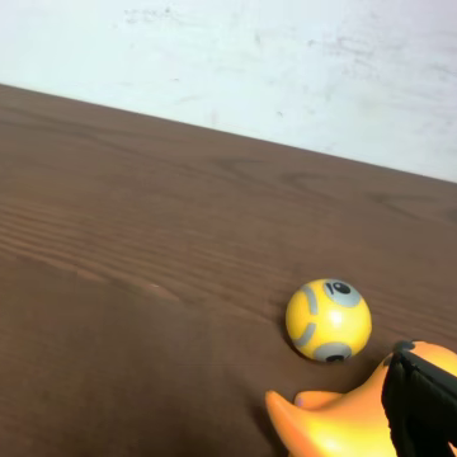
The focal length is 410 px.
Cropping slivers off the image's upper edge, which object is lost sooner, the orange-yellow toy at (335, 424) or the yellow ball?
the yellow ball
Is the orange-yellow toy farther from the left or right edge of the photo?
left
